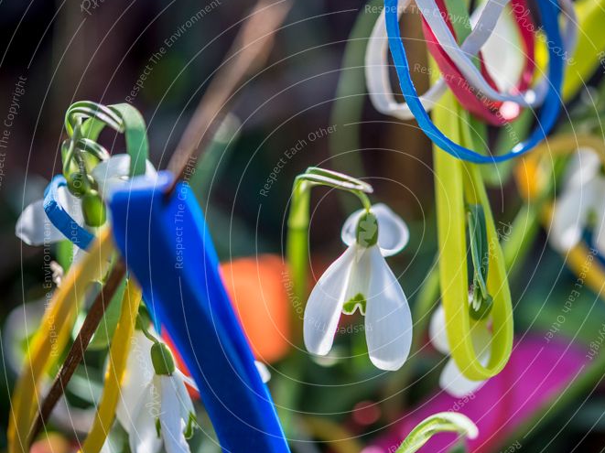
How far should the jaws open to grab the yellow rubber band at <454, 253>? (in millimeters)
9 millimeters
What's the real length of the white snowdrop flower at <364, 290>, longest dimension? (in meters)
0.023 meters
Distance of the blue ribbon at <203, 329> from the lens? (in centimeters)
17.6 centimeters
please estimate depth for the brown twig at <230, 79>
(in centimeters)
21.5 centimeters
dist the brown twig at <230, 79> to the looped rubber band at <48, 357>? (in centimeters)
5.8 centimeters
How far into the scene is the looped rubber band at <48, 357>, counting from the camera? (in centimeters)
19.2 centimeters
